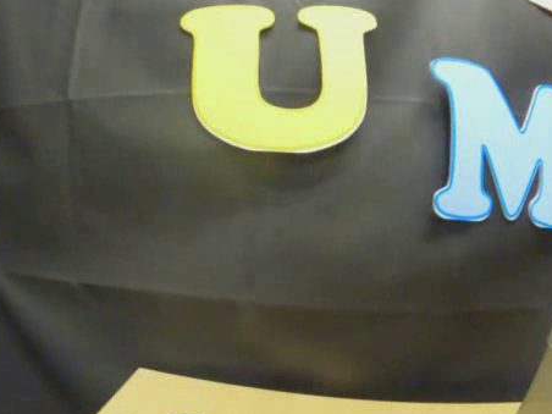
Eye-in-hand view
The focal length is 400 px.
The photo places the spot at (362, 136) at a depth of 69.3 centimeters.
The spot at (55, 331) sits 70.8 centimeters from the camera.
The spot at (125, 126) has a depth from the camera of 69.6 centimeters.
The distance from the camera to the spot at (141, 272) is 70.2 centimeters.
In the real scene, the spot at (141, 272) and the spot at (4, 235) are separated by 34.2 centimeters, point to point.
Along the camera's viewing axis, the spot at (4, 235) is 70.1 centimeters out.
